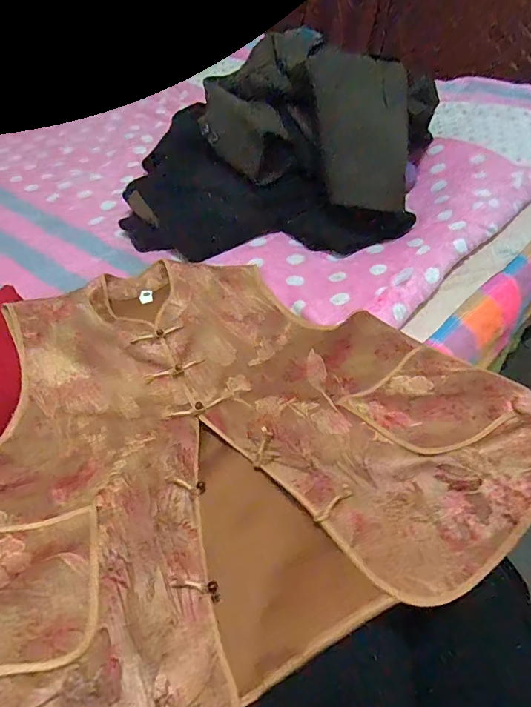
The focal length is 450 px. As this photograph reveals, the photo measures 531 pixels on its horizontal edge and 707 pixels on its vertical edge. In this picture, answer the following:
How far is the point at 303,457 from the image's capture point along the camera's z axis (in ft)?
1.45

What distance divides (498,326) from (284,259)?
1.257 ft

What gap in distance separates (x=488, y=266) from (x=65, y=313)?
2.329ft

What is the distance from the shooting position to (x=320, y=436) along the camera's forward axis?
42.5 cm

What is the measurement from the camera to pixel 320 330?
0.61 meters

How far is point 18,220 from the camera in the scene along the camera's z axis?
92.0cm

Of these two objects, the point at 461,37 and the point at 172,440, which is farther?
the point at 461,37

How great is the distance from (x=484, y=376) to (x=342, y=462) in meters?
0.15

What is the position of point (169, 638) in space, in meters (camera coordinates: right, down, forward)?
(-0.073, 0.218, 0.342)

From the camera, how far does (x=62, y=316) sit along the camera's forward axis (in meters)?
0.61

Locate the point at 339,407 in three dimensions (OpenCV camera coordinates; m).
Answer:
(0.073, 0.053, 0.443)

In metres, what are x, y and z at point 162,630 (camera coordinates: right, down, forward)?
(-0.078, 0.210, 0.339)

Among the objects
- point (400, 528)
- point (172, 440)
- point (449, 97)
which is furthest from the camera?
point (449, 97)

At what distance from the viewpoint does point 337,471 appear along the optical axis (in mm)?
421

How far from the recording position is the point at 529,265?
845 mm

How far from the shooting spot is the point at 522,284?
0.83 m

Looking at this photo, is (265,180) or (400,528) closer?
(400,528)

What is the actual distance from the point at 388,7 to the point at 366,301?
111.0 centimetres

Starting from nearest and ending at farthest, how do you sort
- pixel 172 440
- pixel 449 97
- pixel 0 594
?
pixel 0 594 → pixel 172 440 → pixel 449 97

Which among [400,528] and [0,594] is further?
[400,528]

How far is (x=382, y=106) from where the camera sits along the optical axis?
0.75 meters

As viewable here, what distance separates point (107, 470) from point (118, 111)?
1274 millimetres

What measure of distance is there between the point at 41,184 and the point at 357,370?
0.93 metres
